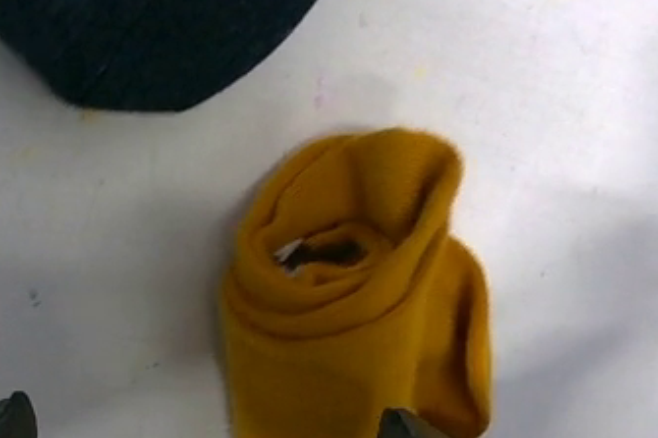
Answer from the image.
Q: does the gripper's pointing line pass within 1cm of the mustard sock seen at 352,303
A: no
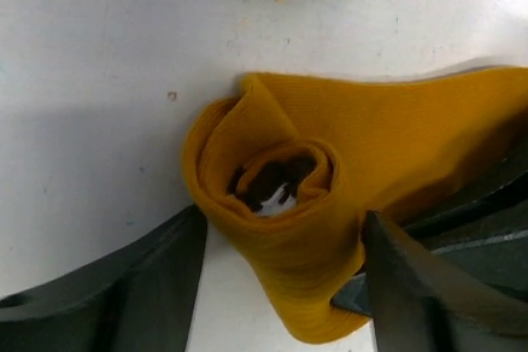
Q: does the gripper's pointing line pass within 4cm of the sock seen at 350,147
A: yes
